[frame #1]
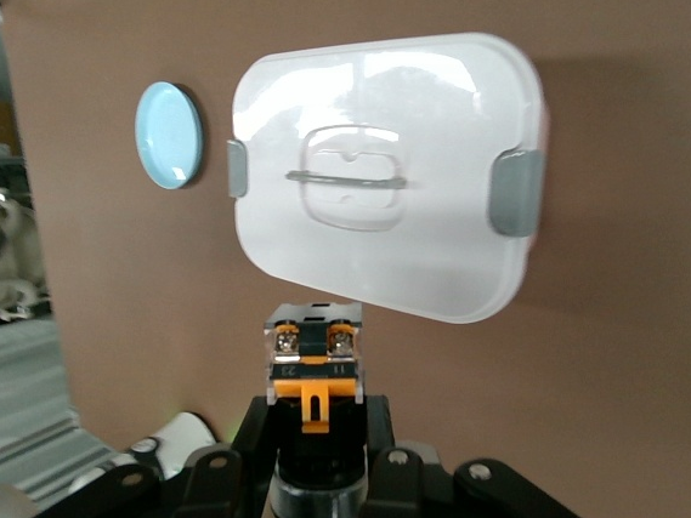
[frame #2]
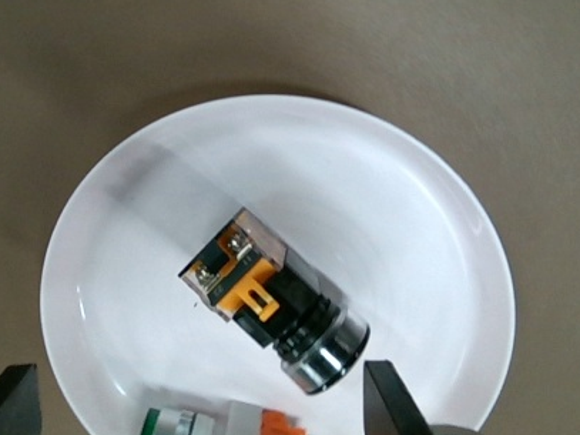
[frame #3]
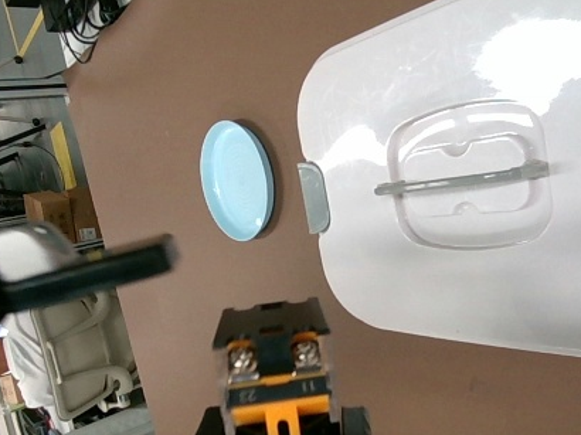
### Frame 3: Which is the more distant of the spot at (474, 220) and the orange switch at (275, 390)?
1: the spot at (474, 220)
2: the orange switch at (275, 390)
1

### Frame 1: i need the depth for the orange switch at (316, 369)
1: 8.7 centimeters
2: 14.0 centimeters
2

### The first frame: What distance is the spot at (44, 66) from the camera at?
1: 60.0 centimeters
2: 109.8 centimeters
2

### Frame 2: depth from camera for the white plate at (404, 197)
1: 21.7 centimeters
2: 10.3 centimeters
1

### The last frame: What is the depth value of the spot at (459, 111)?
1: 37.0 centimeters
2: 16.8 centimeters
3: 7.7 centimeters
1

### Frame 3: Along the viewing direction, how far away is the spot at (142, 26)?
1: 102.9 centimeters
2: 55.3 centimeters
1

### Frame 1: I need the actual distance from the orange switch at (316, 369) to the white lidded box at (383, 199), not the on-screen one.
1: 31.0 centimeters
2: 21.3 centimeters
1

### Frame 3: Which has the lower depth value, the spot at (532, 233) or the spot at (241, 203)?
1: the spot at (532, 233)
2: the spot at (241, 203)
1

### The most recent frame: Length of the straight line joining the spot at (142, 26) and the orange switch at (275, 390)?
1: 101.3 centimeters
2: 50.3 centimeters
1

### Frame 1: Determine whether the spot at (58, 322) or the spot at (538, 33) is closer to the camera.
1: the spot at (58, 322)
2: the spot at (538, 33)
2

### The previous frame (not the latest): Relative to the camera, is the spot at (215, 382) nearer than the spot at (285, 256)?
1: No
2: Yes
1

